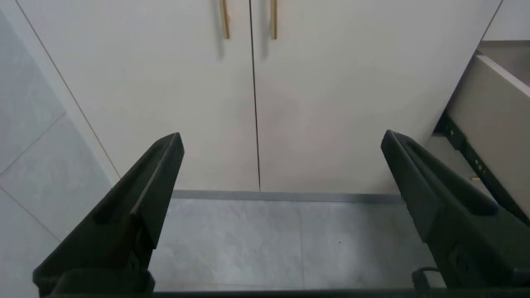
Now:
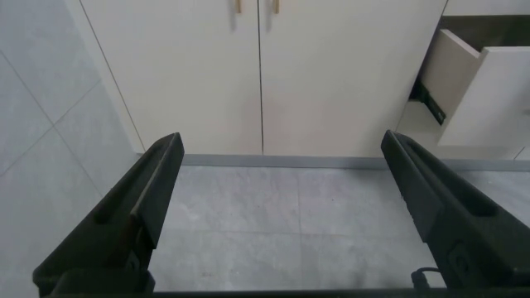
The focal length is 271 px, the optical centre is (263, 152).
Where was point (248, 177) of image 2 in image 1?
[244, 213]
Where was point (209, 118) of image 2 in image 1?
[196, 153]
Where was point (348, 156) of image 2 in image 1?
[358, 192]
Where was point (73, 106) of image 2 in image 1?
[25, 151]
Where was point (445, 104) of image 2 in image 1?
[484, 149]
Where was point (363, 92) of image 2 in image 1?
[378, 126]
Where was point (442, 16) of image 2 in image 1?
[481, 41]
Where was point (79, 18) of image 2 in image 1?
[31, 43]
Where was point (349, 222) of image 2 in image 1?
[360, 271]
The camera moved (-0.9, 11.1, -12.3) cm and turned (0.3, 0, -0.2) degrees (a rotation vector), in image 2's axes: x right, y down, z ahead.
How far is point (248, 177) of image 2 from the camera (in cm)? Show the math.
In image 1: (244, 213)
Lens distortion: small
Without the rotation = (244, 213) rotated by (-0.3, 0, 0.2) degrees = (244, 214)
Shift in y = 214 - 177 = 37 px
Pixels from centre = 214 - 152 = 62 px
Depth = (focal length * move down - pixels from centre * move ahead) / shift = (271 * 11.1 - 62 * (-12.3)) / 37 = (3008.1 - (-762.6)) / 37 = 3770.7 / 37 = 101.9 cm
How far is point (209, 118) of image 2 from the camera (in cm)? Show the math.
In image 1: (196, 153)
Lens distortion: small
Without the rotation = (196, 153) rotated by (-0.3, 0, 0.2) degrees = (196, 154)
Shift in y = 154 - 118 = 36 px
Pixels from centre = 154 - 152 = 2 px
Depth = (focal length * move down - pixels from centre * move ahead) / shift = (271 * 11.1 - 2 * (-12.3)) / 36 = (3008.1 - (-24.6)) / 36 = 3032.7 / 36 = 84.2 cm
